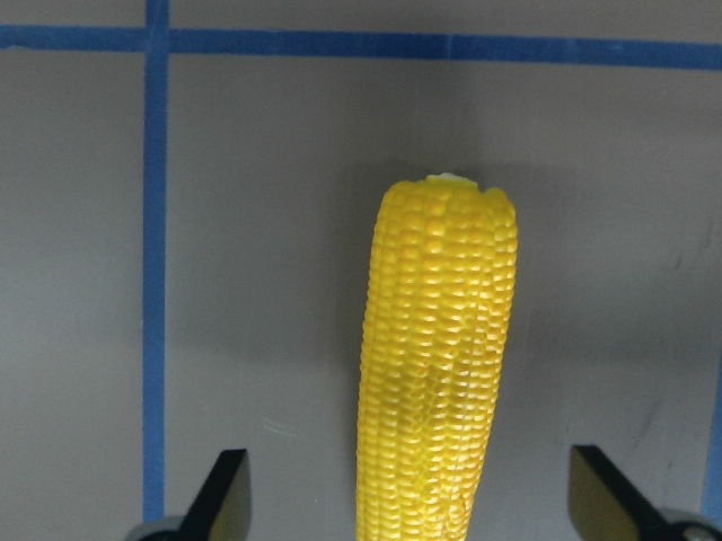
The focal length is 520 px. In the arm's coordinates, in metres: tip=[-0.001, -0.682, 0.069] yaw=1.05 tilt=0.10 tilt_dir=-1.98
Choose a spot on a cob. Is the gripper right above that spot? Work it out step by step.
Cob: pixel (434, 361)
Going straight down, the gripper lands at: (405, 438)
Offset right in the picture ≈ 0.010 m
Offset up in the picture ≈ 0.027 m
Picture right, in the arm's axes = (cos(yaw), sin(yaw)) = (cos(1.05), sin(1.05)) = (0.498, 0.867)
Picture up, in the arm's axes = (-sin(yaw), cos(yaw)) = (-0.867, 0.498)
Move = offset right × picture right + offset up × picture up = 0.010 × (0.498, 0.867) + 0.027 × (-0.867, 0.498) = (-0.018, 0.022) m
New position = tip + move = (-0.001, -0.682) + (-0.018, 0.022) = (-0.019, -0.660) m
Length of the move = √((-0.018)² + 0.022²) = 0.028 m
Lined up (within 0.02 m)? 0.028 ≥ 0.02, so no
